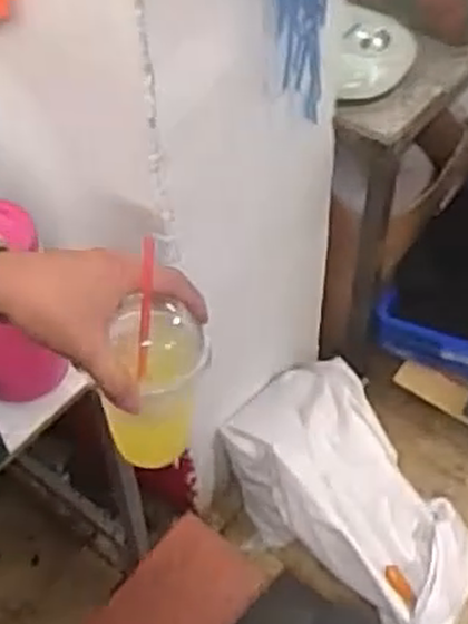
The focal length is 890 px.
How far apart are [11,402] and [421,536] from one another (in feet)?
3.008

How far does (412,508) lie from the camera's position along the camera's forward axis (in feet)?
5.730

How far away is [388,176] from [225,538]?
79.1cm

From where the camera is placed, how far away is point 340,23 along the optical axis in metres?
1.664

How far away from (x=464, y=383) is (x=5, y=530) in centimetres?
102.6

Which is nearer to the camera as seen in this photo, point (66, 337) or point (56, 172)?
point (66, 337)

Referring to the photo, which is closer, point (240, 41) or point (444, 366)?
point (240, 41)

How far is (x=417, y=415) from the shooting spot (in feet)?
6.801

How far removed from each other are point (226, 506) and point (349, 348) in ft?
1.484

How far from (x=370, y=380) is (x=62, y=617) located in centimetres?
86.1

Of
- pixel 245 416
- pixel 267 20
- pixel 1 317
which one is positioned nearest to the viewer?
pixel 1 317

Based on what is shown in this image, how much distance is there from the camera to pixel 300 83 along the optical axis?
135.8 cm

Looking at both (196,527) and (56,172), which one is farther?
(196,527)

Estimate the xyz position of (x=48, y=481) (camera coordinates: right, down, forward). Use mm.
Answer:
(-407, 372, 1936)

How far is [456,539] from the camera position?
1713 mm

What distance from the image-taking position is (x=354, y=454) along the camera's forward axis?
176.2 cm

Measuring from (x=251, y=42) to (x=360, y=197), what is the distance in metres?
0.571

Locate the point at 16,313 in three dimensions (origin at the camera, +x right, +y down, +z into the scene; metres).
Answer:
(-0.143, 0.001, 0.577)

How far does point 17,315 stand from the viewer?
0.578 m

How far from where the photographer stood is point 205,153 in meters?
1.407

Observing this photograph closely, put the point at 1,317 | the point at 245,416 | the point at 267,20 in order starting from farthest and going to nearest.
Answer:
the point at 245,416, the point at 267,20, the point at 1,317

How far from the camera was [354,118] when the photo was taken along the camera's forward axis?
1.621 metres

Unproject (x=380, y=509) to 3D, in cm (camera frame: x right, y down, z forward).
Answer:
(28.1, 38.0, 172.7)
